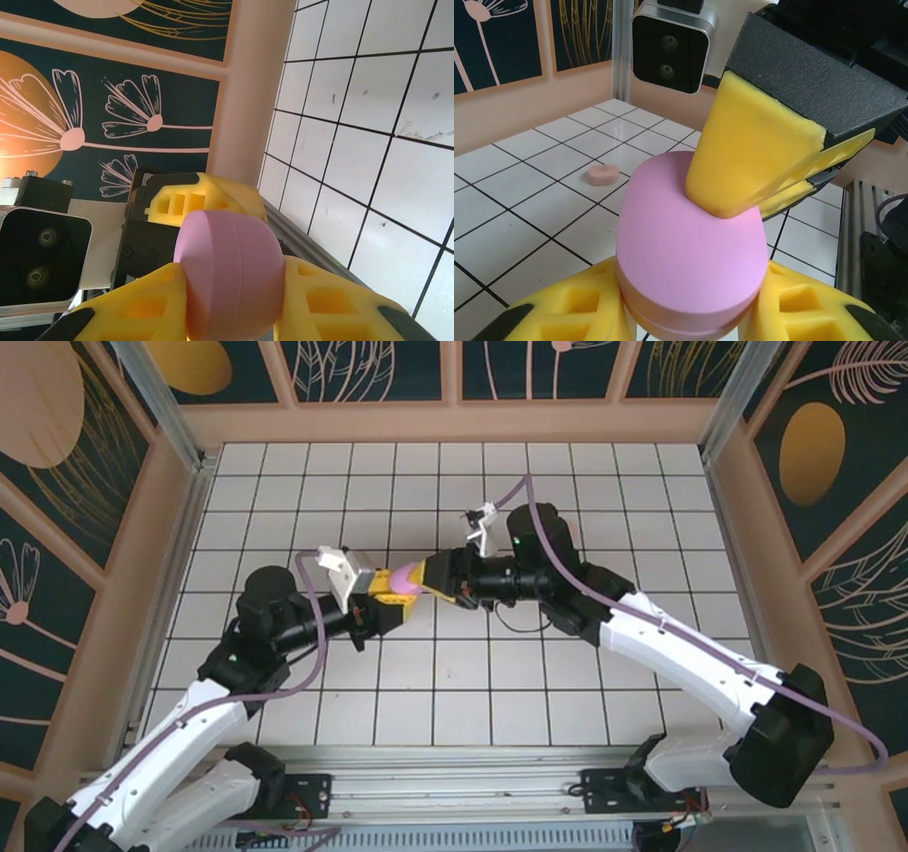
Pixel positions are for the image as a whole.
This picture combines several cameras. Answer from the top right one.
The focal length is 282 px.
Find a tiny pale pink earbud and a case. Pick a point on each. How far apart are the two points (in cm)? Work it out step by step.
Tiny pale pink earbud: at (603, 174), depth ≈ 52.7 cm
Case: at (688, 234), depth ≈ 7.2 cm
Gap across the image ≈ 14.6 cm
Depth gap = 52.7 - 7.2 = 45.5 cm
Distance = √(gap across the image² + depth gap²) = √(14.6² + 45.5²) = 47.8 cm
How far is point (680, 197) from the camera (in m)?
0.081
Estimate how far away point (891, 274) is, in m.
0.412
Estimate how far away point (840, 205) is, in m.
0.604
